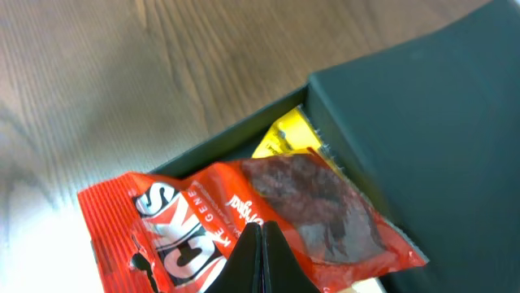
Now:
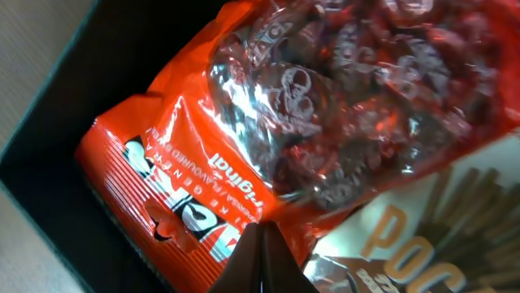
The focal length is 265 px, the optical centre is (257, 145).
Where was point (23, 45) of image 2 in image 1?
[106, 108]
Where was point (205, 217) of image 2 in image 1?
[202, 246]
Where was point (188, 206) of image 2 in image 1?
[195, 238]
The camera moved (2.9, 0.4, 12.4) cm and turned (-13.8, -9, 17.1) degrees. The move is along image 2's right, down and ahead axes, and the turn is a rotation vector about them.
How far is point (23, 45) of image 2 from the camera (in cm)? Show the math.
In image 1: (106, 108)
Lens distortion: small
Without the rotation = (106, 108) rotated by (13.8, 9, -17.1) degrees = (138, 86)
Disparity in x = 138 - 23 = 115 px
Pixels from centre = 138 - 257 = -119 px
Depth = (focal length × move right - pixels from centre × move ahead) / disparity = (265 × 2.9 - (-119) × 12.4) / 115 = (768.5 - (-1475.6)) / 115 = 2244.1 / 115 = 19.5 cm
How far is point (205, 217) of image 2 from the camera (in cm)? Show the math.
In image 1: (202, 246)
Lens distortion: small
Without the rotation = (202, 246) rotated by (13.8, 9, -17.1) degrees = (267, 183)
Disparity in x = 267 - 205 = 62 px
Pixels from centre = 267 - 257 = 10 px
Depth = (focal length × move right - pixels from centre × move ahead) / disparity = (265 × 2.9 - 10 × 12.4) / 62 = (768.5 - 124) / 62 = 644.5 / 62 = 10.4 cm
